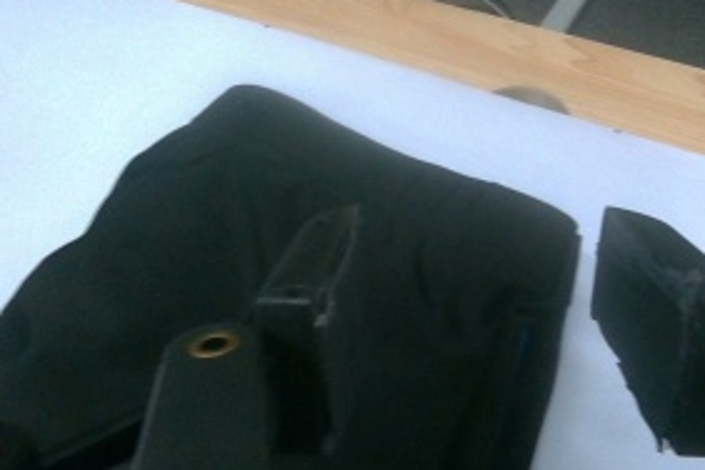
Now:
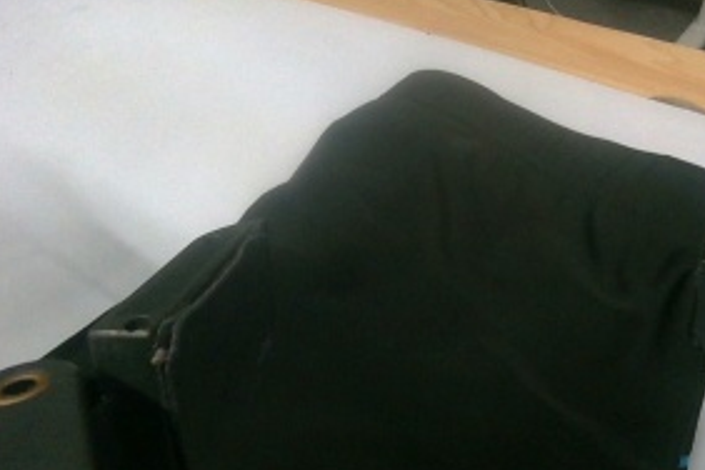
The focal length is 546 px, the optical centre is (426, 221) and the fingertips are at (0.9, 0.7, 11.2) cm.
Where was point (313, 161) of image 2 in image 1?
[110, 208]
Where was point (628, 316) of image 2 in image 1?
[462, 359]
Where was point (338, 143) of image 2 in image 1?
[138, 184]
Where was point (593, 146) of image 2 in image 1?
[422, 172]
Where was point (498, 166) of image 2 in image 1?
[319, 201]
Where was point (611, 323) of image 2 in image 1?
[445, 369]
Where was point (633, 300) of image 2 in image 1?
[466, 343]
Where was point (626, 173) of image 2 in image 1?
[455, 203]
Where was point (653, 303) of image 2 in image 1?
[485, 344]
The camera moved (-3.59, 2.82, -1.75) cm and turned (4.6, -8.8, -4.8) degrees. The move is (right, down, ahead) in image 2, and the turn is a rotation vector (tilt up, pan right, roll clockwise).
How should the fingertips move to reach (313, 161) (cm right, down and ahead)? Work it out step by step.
In image 1: (110, 208)
Lens distortion: small
Without the rotation = (110, 208) rotated by (-4.6, 8.8, 4.8) degrees = (214, 230)
Shift in x = 214 - 313 = -99 px
Pixels from centre = 214 - 426 = -212 px
Depth = (focal length * move right - pixels from centre * move ahead) / shift = (546 * (-3.59) - (-212) * (-1.75)) / (-99) = (-1960.14 - 371) / (-99) = -2331.14 / (-99) = 23.5 cm
Right of the camera = (x - centre x) * depth / focal length = (313 - 426) * 23.5 / 546 = -4.9 cm
Down from the camera = (y - centre y) * depth / focal length = (161 - 221) * 23.5 / 546 = -2.6 cm
Offset = (right, down, depth) - fingertips = (-4.9, -2.6, 23.5) - (0.9, 0.7, 11.2) = (-5.8, -3.3, 12.3) cm
Between the fingers? no
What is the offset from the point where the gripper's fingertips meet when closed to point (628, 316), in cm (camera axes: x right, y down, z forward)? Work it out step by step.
In image 1: (462, 359)
Lens distortion: small
Without the rotation = (462, 359) rotated by (-4.6, 8.8, 4.8) degrees = (535, 416)
Shift in y = 416 - 316 = 100 px
Pixels from centre = 416 - 221 = 195 px
Depth = (focal length * move down - pixels from centre * move ahead) / shift = (546 * 2.82 - 195 * (-1.75)) / 100 = (1539.72 - (-341.25)) / 100 = 1880.97 / 100 = 18.8 cm
Right of the camera = (x - centre x) * depth / focal length = (628 - 426) * 18.8 / 546 = 7.0 cm
Down from the camera = (y - centre y) * depth / focal length = (316 - 221) * 18.8 / 546 = 3.3 cm
Offset = (right, down, depth) - fingertips = (7.0, 3.3, 18.8) - (0.9, 0.7, 11.2) = (6.1, 2.6, 7.6) cm
Between the fingers? no
